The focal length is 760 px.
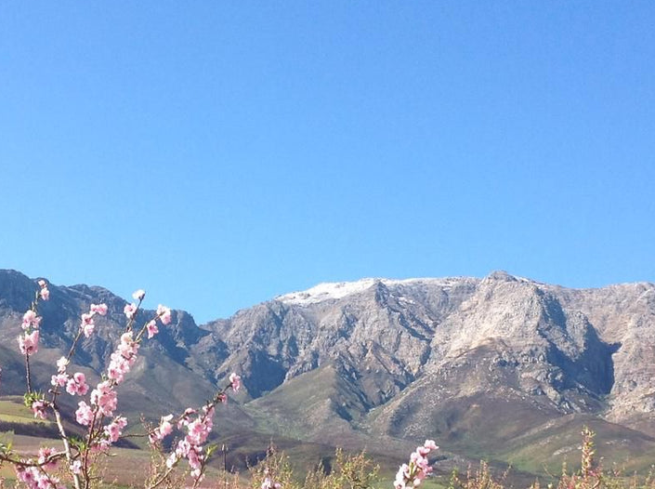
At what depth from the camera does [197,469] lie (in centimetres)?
510

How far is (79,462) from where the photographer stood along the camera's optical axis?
14.2 ft

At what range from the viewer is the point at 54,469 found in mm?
5532

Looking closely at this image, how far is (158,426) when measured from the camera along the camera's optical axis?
19.6 ft

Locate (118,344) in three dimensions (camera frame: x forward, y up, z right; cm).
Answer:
(535, -74, -152)

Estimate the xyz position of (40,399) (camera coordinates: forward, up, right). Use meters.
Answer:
(4.97, -1.07, -1.97)

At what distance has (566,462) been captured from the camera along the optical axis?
469 inches

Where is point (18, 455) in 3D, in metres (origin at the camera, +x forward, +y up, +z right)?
(4.67, -1.38, -2.01)

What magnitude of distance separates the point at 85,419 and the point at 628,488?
12.8 metres

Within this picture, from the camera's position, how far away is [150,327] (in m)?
5.52

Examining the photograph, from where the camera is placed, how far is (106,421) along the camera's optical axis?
5.91 m

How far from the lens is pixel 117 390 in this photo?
211 inches

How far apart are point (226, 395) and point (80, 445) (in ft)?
3.68

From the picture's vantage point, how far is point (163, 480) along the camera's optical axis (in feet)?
14.1
